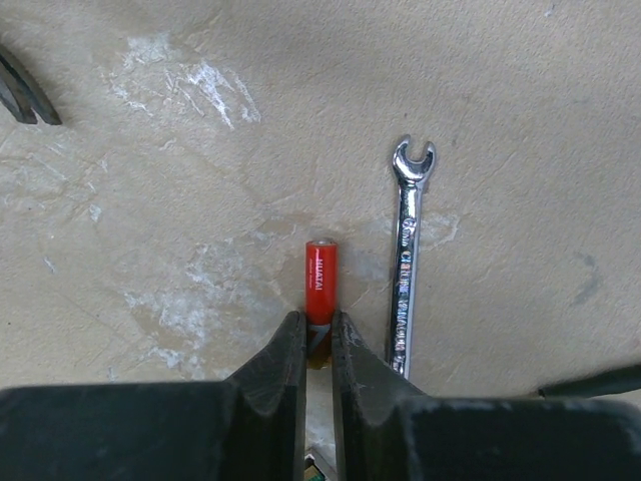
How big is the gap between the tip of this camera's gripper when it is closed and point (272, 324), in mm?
18

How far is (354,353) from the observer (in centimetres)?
10.1

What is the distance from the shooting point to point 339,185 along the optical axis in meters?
0.142

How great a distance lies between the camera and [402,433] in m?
0.032

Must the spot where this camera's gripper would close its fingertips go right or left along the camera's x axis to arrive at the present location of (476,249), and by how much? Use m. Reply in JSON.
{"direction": "right", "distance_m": 0.052}

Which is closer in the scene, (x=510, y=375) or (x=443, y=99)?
(x=443, y=99)

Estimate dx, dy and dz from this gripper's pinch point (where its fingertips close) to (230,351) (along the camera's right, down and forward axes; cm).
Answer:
(-3.2, 1.1, 0.7)

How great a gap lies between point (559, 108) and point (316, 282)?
0.094 m

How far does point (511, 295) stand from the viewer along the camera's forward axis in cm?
14.9

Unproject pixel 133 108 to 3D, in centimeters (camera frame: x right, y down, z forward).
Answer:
(-5.9, -4.1, 13.7)

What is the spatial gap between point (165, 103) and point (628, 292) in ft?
0.550

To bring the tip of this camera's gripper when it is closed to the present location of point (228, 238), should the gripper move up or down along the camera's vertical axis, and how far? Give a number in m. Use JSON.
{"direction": "up", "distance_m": 0.029}

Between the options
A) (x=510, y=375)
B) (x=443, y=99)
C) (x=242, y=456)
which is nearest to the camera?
(x=242, y=456)

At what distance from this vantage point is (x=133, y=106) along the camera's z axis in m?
0.137

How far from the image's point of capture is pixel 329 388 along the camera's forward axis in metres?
0.081

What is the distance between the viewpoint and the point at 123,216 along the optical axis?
0.145 metres

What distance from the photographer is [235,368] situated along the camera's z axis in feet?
0.513

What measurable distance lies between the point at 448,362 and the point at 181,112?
124 millimetres

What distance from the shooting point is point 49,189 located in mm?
143

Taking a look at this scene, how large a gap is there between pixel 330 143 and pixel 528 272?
0.263ft

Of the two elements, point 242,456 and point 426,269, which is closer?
point 242,456

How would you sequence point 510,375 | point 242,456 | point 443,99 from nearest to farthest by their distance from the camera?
point 242,456
point 443,99
point 510,375

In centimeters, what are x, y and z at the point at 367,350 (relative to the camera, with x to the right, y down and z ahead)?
(1.1, 2.6, 10.3)

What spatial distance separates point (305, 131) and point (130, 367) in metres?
0.104

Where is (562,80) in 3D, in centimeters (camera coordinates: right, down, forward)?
(7.5, -5.0, 13.4)

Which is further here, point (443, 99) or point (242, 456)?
point (443, 99)

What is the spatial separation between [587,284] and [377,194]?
80 mm
